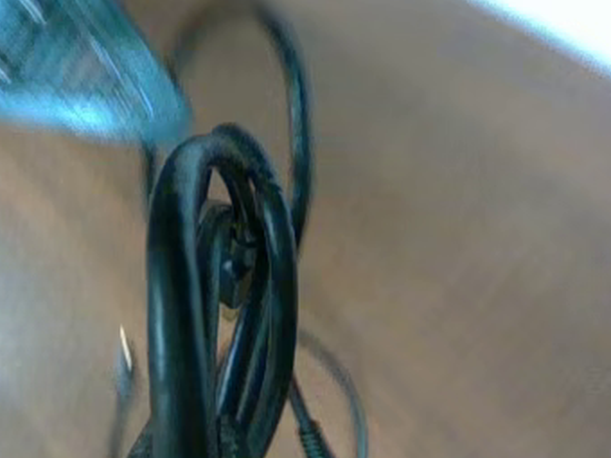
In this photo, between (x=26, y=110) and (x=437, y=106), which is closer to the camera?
(x=26, y=110)

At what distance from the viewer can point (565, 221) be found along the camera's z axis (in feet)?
1.655

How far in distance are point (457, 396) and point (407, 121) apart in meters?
0.245

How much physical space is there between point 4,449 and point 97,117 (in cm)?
32.5

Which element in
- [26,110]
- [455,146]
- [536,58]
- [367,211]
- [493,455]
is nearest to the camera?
[26,110]

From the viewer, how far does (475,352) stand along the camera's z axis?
0.446m

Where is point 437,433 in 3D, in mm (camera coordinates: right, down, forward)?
(87, 139, 415)

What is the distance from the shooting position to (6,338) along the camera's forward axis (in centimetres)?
42.5

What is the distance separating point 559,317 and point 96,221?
1.211 ft

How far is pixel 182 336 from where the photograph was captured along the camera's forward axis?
0.077 metres

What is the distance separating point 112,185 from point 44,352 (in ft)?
0.518

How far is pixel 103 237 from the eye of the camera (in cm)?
47.3

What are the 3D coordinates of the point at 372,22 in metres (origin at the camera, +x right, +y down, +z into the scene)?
(0.065, -0.210, 0.611)

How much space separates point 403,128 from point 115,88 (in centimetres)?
40.3

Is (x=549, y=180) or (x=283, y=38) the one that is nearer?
(x=549, y=180)

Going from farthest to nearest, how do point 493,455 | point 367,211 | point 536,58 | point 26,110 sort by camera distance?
point 536,58, point 367,211, point 493,455, point 26,110

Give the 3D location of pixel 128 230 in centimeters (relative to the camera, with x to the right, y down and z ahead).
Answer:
(-15.0, 0.2, 47.8)

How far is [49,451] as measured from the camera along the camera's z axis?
0.388m

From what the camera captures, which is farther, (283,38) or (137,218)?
(283,38)

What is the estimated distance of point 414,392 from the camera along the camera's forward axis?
1.404ft

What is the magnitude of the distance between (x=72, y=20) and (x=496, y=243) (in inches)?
15.79

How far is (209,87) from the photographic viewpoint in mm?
562

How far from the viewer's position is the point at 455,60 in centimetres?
58.9
